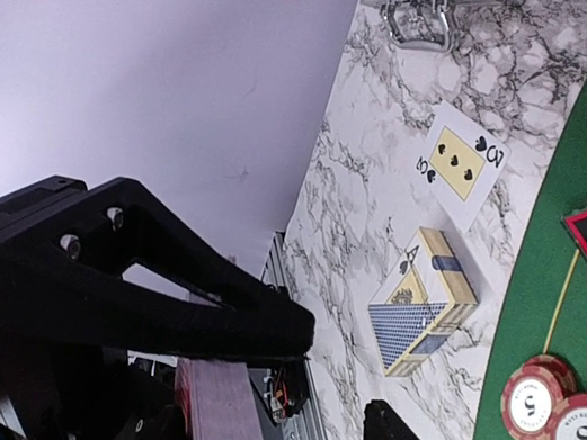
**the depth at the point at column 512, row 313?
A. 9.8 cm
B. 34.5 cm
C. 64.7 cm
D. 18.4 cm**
D. 18.4 cm

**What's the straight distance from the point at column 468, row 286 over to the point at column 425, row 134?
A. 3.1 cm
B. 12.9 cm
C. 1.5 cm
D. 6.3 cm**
B. 12.9 cm

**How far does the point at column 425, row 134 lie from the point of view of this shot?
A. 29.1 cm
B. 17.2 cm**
A. 29.1 cm

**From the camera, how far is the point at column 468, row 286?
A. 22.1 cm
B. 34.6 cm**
A. 22.1 cm

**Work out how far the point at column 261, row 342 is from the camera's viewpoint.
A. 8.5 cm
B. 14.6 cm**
A. 8.5 cm

